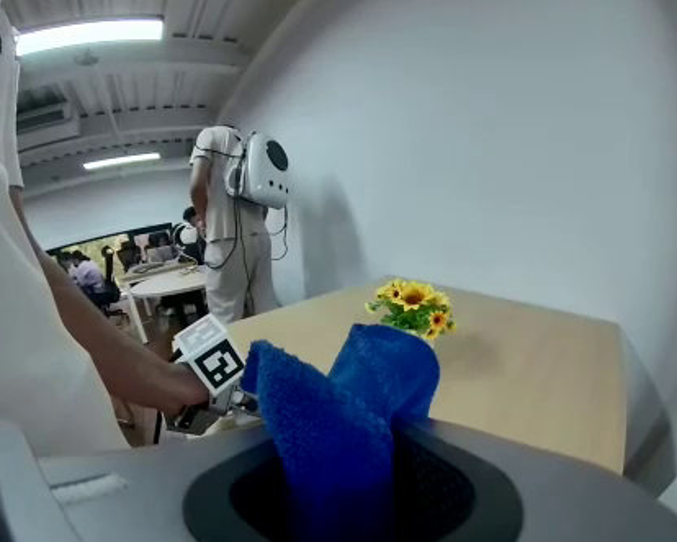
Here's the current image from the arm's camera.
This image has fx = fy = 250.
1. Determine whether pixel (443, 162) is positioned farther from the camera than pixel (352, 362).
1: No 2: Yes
2
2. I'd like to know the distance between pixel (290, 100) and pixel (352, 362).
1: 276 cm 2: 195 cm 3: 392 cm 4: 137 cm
2
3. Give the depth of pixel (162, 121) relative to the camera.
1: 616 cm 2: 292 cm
2
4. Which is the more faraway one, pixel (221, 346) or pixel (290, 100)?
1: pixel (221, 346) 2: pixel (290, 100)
2
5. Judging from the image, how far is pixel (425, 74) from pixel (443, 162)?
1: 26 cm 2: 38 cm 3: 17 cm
2
